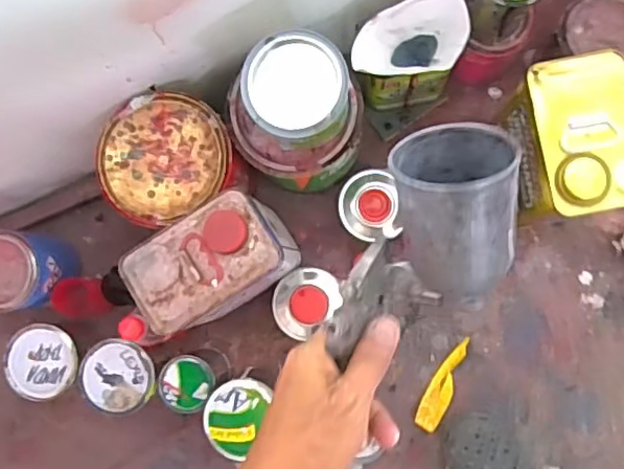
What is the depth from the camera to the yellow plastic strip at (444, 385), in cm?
91.7
